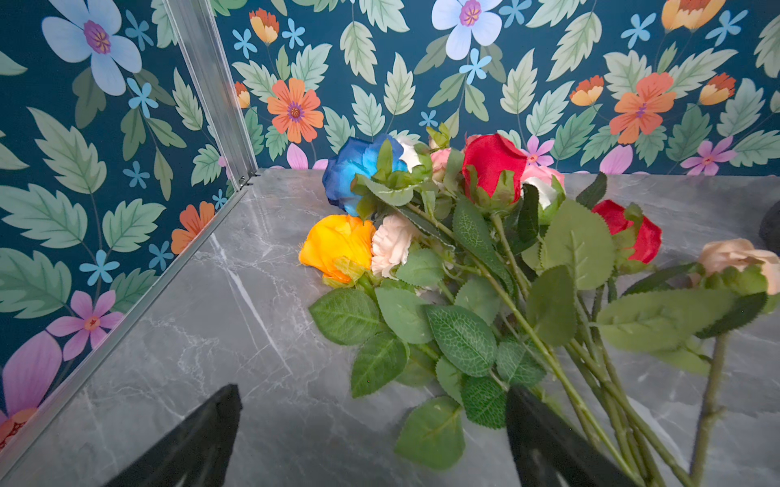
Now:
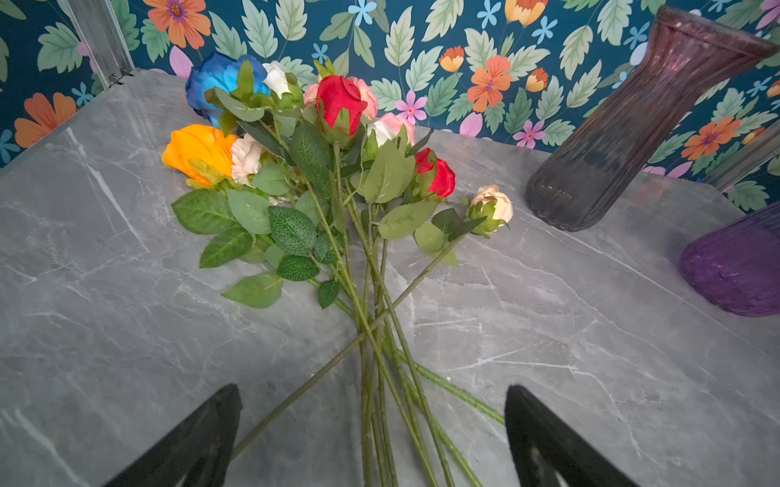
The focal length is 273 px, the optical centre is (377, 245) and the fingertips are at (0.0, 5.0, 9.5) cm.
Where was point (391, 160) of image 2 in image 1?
[580, 225]
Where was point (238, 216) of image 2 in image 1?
[389, 321]
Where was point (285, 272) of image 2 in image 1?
[475, 411]
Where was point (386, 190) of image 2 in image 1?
[585, 268]
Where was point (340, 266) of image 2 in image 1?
[545, 390]
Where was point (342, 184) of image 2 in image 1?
[517, 267]
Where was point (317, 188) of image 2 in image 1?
[500, 280]
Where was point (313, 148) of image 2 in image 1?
[476, 225]
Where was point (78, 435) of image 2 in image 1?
out of view
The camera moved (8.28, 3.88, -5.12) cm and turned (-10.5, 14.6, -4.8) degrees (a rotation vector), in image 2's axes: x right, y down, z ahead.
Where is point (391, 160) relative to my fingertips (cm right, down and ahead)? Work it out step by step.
Match in image 1: (580, 225)
Lens distortion: small
Corrected for the turn = (580, 225) rotated by (10.5, -14.6, 4.8) degrees = (493, 192)
Disparity in x = 493 - 391 = 102 px
Pixels from centre = 493 - 377 = 116 px
Depth = (focal length · move right - pixels from centre · move ahead) / disparity = (273 · 8.28 - 116 · (-5.12)) / 102 = (2260.44 - (-593.92)) / 102 = 2854.36 / 102 = 28.0 cm
Right of the camera ≈ 1.4 cm
Down from the camera ≈ -8.2 cm
From the fingertips = (right, down, depth) - fingertips = (1.4, -8.2, 28.0) - (0.0, 5.0, 9.5) = (1.4, -13.2, 18.5) cm
Between the fingers? no
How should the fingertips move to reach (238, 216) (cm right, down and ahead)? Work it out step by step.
Match in image 1: (389, 321)
Lens distortion: small
Corrected for the turn = (389, 321) rotated by (10.5, -14.6, 4.8) degrees = (315, 268)
Disparity in x = 315 - 238 = 77 px
Pixels from centre = 315 - 377 = -62 px
Depth = (focal length · move right - pixels from centre · move ahead) / disparity = (273 · 8.28 - (-62) · (-5.12)) / 77 = (2260.44 - 317.44) / 77 = 1943 / 77 = 25.2 cm
Right of the camera ≈ -12.8 cm
Down from the camera ≈ -2.5 cm
From the fingertips = (right, down, depth) - fingertips = (-12.8, -2.5, 25.2) - (0.0, 5.0, 9.5) = (-12.8, -7.5, 15.7) cm
Between the fingers? no
